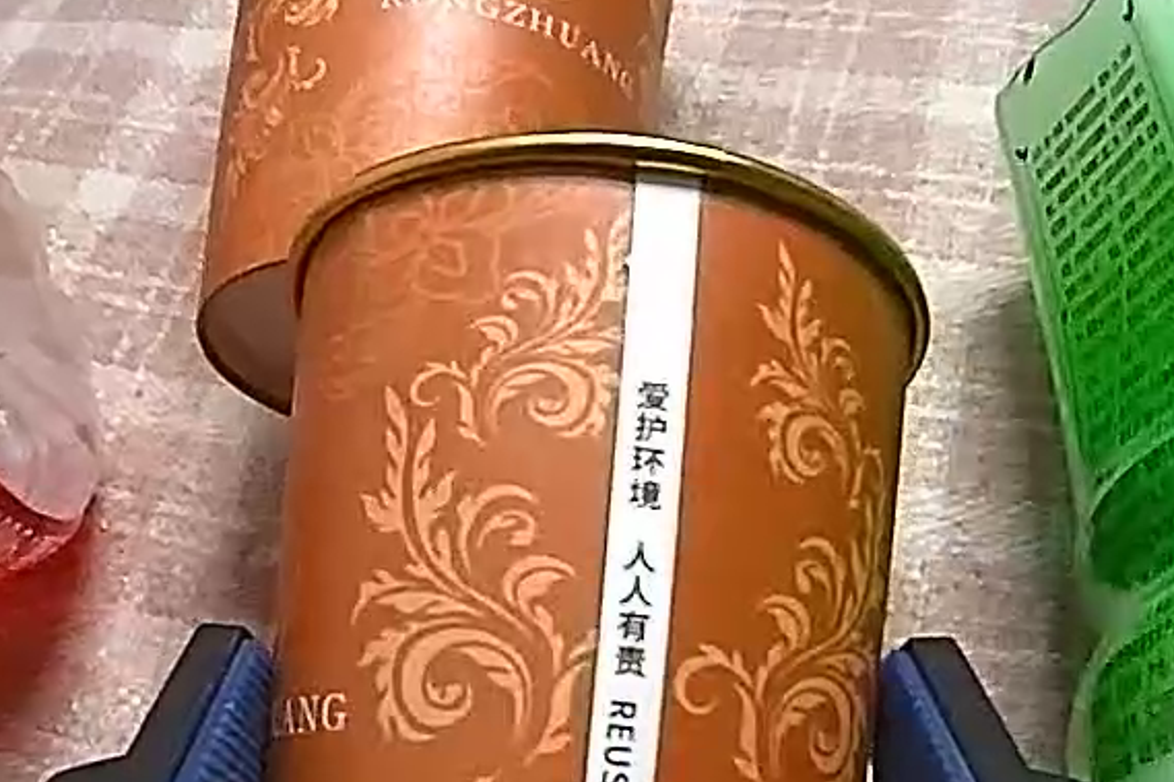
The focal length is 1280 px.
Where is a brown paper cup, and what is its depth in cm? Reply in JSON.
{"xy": [605, 378], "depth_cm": 10.4}
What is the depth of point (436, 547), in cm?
10.2
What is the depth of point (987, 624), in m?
0.152
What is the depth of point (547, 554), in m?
0.100
